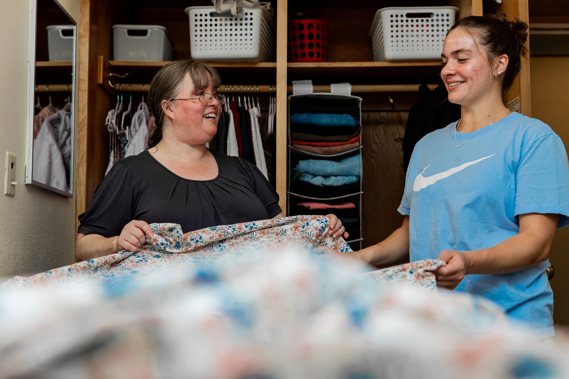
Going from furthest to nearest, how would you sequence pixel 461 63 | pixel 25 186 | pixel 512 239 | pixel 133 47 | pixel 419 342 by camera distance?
pixel 133 47
pixel 25 186
pixel 461 63
pixel 512 239
pixel 419 342

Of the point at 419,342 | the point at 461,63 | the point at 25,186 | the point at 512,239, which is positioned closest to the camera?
the point at 419,342

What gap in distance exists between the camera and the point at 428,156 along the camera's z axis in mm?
1270

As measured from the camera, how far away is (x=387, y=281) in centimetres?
73

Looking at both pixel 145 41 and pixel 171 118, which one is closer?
pixel 171 118

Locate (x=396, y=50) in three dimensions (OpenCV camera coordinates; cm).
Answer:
(51, -64, 214)

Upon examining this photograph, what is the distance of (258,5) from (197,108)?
0.86m

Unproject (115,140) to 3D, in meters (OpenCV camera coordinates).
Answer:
(-0.79, -0.23, 2.19)

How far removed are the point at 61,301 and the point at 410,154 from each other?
1.97m

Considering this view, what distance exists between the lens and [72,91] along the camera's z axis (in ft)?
5.98

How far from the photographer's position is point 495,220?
1.05m

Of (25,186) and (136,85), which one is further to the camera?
(136,85)

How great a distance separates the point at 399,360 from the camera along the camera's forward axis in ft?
0.98

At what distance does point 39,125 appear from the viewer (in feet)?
4.90

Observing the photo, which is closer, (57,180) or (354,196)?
(57,180)

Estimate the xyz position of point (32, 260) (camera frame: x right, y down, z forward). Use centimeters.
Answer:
(-79, 22, 147)

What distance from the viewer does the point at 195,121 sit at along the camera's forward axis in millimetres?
1440

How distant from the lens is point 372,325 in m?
0.33

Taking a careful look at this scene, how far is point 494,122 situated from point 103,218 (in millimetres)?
1047

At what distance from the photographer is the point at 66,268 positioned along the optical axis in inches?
37.9

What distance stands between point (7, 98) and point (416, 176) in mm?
1150

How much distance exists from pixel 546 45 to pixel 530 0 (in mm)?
394

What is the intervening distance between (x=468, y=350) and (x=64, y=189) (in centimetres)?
171
